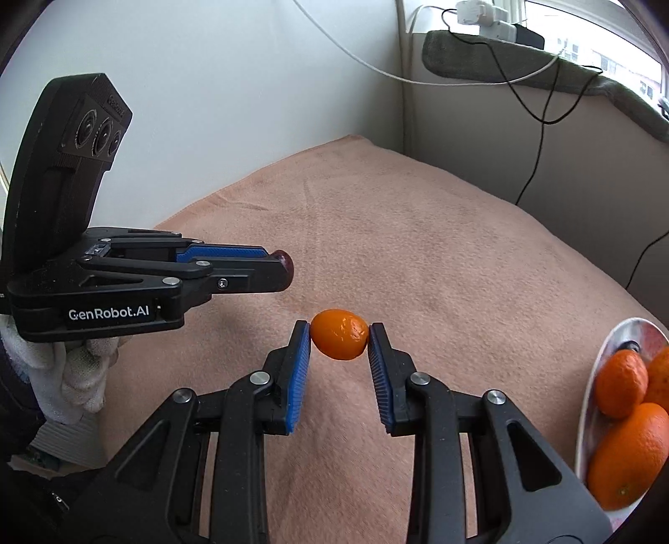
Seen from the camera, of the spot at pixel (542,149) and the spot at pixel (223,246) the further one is the spot at pixel (542,149).
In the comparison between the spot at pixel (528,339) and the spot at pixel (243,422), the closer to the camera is the spot at pixel (243,422).
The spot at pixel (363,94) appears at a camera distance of 14.2 in.
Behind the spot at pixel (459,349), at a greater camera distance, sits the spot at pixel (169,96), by 1.9 in.
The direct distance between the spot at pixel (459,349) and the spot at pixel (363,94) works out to 15.8 in.
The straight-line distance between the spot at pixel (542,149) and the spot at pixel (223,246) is 16.1 in.
